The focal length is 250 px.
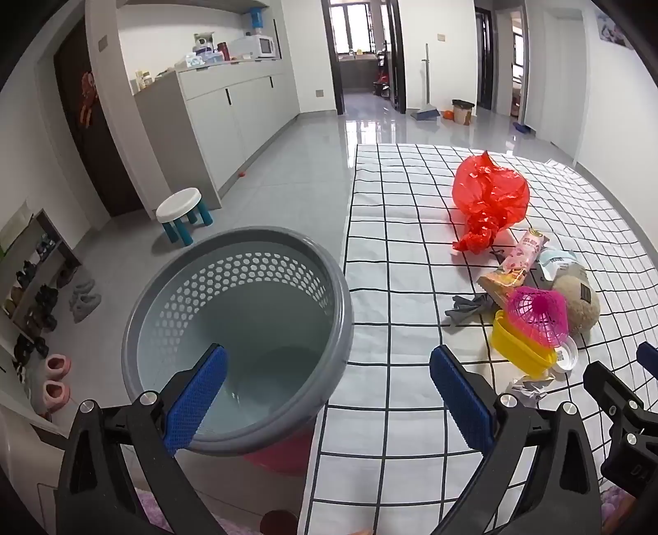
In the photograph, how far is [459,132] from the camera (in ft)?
6.522

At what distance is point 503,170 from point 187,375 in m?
0.363

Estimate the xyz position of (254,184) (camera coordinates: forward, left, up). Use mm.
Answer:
(1477, 472, 575)

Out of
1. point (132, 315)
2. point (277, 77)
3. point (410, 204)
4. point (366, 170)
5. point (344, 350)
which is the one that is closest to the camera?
point (344, 350)

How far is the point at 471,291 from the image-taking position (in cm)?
23.6

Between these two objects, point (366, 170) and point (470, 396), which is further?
point (366, 170)

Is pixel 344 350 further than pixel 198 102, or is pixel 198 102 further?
pixel 198 102

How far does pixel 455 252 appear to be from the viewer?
0.899 ft

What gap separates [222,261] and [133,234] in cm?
158.7

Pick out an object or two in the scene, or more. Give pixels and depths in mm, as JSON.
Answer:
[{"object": "grey perforated bin", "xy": [238, 312], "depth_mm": 388}]

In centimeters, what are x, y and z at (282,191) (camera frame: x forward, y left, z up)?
(135.8, 26.6, 47.2)

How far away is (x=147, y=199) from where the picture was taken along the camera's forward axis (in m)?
1.295

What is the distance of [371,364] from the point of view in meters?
0.199

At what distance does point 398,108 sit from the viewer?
99.48 inches

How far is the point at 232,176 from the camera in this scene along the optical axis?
1.467 metres

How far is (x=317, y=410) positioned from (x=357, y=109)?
3.474 m

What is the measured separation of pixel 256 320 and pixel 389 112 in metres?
3.166

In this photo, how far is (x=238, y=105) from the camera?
1.333 metres
